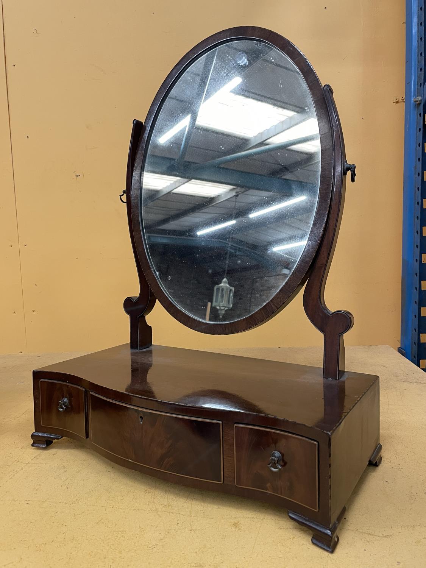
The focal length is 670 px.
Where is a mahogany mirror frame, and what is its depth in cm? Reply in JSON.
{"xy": [317, 233], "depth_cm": 80.9}
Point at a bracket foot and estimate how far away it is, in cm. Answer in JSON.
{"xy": [320, 530], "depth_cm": 70.4}
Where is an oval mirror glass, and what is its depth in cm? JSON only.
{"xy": [231, 180], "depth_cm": 88.0}
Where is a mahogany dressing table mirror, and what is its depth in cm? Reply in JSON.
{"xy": [230, 277], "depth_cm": 87.3}
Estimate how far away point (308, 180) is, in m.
0.824
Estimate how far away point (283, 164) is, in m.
0.842
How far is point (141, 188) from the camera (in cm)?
96.2
